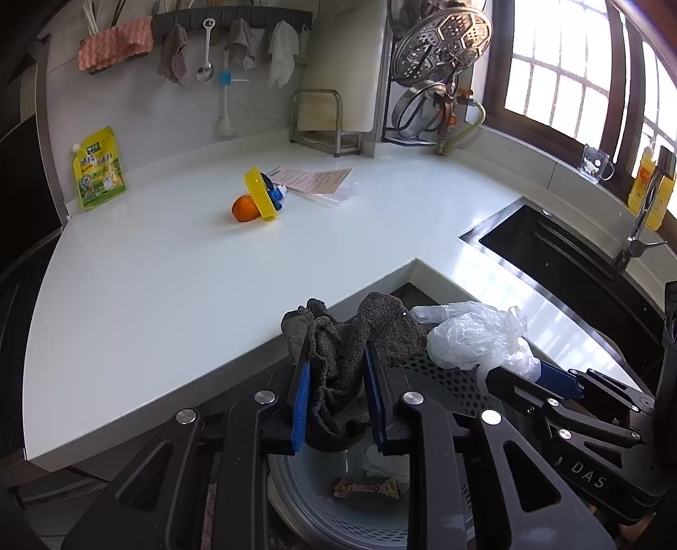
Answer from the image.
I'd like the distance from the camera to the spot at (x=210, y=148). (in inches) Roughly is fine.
22 in.
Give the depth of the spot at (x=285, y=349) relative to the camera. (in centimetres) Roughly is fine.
21 cm.
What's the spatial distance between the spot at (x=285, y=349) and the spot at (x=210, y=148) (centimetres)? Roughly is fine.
60 cm.
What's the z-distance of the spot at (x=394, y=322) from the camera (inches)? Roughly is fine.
5 in.
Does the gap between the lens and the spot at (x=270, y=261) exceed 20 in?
No.
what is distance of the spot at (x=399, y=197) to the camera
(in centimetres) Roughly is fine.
41 cm.
